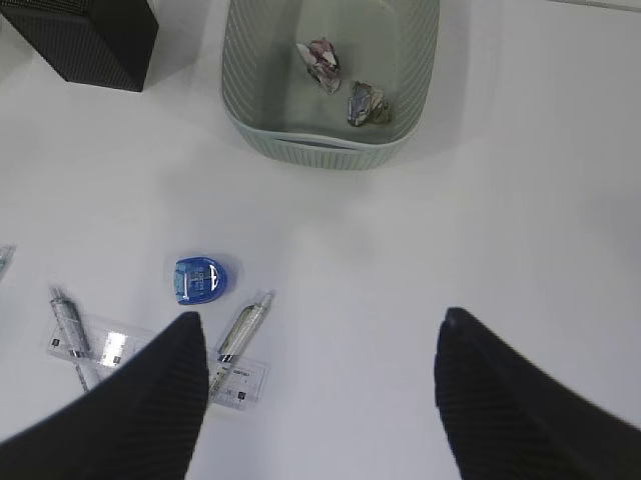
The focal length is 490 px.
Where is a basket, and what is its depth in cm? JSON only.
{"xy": [384, 39], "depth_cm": 46.2}
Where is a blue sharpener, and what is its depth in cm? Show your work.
Position in the image: (198, 277)
Edges: (174, 281), (226, 281)
Span in the image = 226 − 174 = 52 px
Actual span ≈ 4.1 cm
Depth = focal length × actual span / span in the image = 490 × 4.1 / 52 = 38.6 cm
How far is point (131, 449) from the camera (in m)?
0.077
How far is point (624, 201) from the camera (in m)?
0.427
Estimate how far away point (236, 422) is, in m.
0.383
